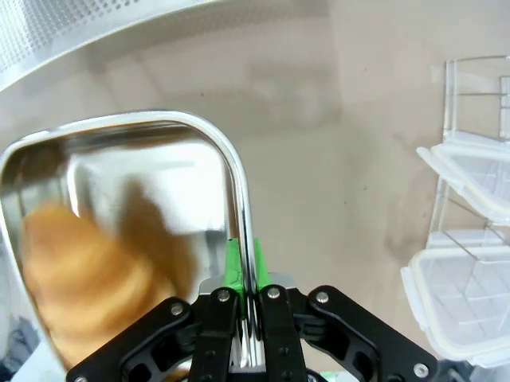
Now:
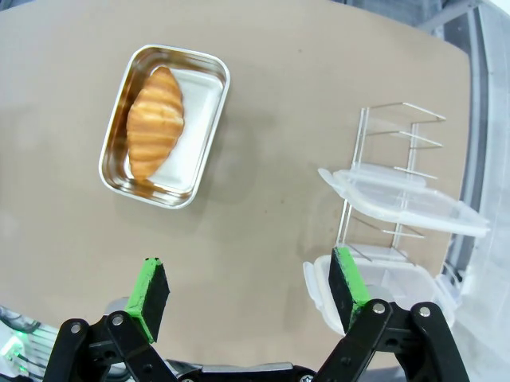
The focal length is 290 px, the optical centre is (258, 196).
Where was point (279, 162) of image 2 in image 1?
[357, 138]
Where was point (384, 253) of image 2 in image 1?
[479, 237]
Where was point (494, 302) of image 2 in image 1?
out of view
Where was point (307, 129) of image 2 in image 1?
[387, 91]
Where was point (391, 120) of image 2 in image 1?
[480, 74]
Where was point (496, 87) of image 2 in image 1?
out of view
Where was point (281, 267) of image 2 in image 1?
[367, 267]
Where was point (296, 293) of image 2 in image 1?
[384, 293]
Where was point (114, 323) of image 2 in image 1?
on the gripper
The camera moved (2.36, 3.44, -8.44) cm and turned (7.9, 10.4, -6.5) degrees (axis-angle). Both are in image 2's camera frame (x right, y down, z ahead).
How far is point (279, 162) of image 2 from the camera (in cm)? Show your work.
In image 1: (357, 138)
Lens distortion: too large to triangulate
Depth: about 38.1 cm
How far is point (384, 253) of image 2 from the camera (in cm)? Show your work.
In image 1: (479, 237)
Lens distortion: too large to triangulate
Depth: about 39.9 cm
